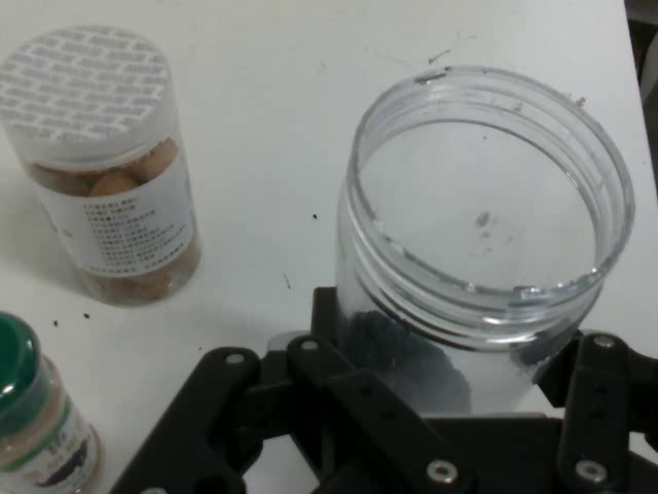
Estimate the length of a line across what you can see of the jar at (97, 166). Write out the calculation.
True size ~ 12.8 cm
Opposite edges: (73, 28), (122, 303)
Size in the image = sqrt((122 - 73)**2 + (303 - 28)**2) = 279 px
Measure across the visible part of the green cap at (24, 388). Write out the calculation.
True size ~ 3.3 cm
Opposite edges: (24, 322), (24, 427)
Size in the image = 427 - 322 = 105 px
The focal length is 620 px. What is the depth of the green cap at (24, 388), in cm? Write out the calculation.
Depth = focal length * true size / size in the image = 620 * 3.3 / 105 = 19.5 cm
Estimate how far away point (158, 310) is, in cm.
31.3
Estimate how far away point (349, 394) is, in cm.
11.5
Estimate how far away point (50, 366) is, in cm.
20.8
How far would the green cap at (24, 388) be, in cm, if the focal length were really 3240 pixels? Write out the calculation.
Depth = focal length * true size / size in the image = 3240 * 3.3 / 105 = 101.8 cm
